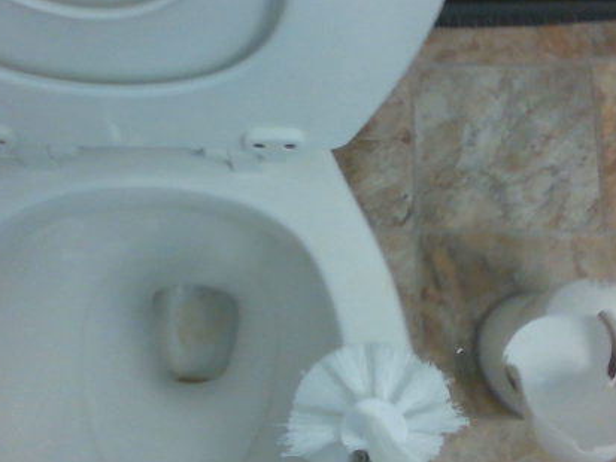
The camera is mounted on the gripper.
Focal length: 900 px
Of pixel column 8, row 221 and pixel column 592, row 24, the one with the larger depth is pixel column 592, row 24.
From the lens, pixel column 118, row 204 is about 25.3 inches away.
Pixel column 525, row 105 sits 39.9 inches from the camera.
Pixel column 522, row 458 is at a depth of 35.5 inches.
